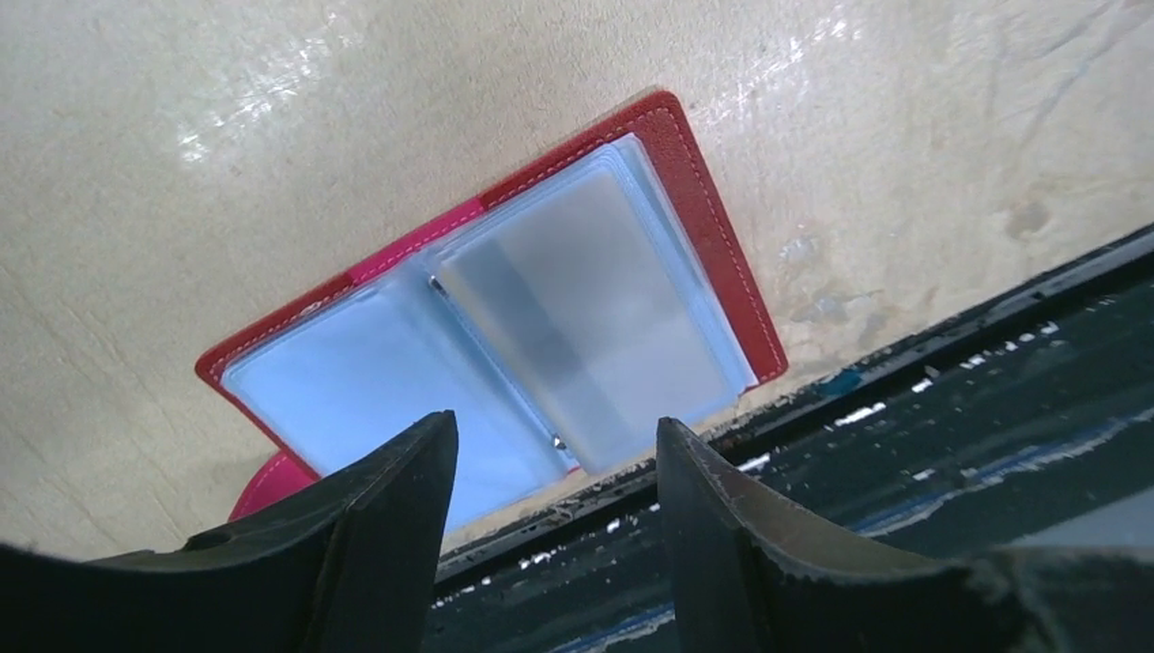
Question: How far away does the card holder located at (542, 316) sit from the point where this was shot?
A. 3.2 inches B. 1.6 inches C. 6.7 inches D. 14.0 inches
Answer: C.

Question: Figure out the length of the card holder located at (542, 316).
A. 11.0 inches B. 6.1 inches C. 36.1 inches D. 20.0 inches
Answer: B.

